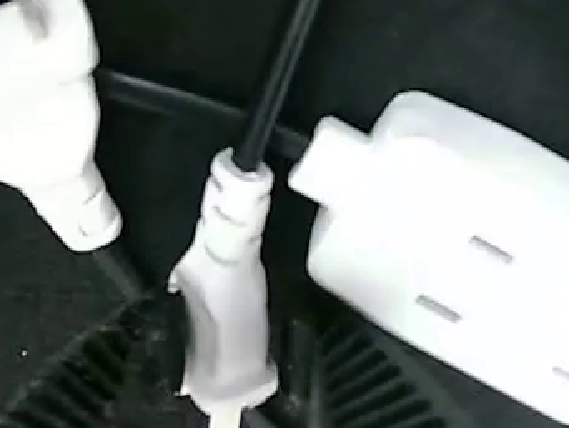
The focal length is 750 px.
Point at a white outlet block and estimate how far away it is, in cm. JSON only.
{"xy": [518, 273], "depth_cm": 10.0}
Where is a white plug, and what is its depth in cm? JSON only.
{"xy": [223, 297], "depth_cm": 11.5}
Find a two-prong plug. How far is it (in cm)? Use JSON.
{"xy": [2, 92], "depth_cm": 9.7}
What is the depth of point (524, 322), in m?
0.104
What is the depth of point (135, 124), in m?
0.112
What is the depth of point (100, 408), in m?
0.102
